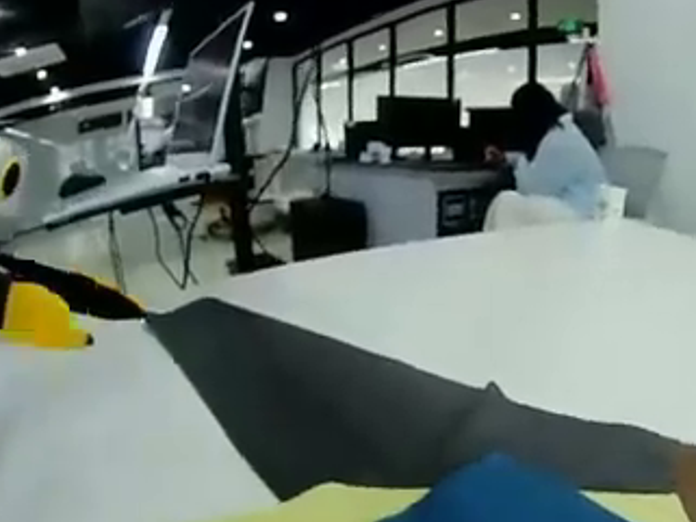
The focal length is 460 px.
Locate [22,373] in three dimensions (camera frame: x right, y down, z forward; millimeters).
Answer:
(-307, 84, 341)

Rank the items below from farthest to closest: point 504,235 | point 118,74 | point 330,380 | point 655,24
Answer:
point 118,74, point 655,24, point 504,235, point 330,380

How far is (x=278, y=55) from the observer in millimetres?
6427

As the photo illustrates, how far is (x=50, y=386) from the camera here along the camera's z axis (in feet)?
1.031

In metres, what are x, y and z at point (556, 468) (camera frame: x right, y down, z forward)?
(0.102, 0.100, 0.192)

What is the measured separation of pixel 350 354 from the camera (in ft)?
1.101

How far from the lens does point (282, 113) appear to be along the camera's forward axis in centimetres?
656.3

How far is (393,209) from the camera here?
2387mm

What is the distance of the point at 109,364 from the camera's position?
34.5 centimetres

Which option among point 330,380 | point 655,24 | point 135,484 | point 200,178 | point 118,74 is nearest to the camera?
point 135,484

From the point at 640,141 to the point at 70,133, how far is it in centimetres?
675.1

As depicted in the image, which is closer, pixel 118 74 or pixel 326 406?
pixel 326 406

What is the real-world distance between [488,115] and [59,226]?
3612mm

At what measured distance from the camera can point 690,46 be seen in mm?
1677

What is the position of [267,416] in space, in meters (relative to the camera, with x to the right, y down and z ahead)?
(-0.049, 0.091, 0.261)

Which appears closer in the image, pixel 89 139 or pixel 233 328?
pixel 233 328

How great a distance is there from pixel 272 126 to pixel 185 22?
2.127 meters

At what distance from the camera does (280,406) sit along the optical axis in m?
0.271

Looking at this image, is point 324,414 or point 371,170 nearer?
point 324,414

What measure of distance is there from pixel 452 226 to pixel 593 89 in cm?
114.7

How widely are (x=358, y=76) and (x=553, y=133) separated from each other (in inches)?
170.47

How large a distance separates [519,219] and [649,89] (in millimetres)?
1147

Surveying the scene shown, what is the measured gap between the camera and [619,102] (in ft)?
6.965
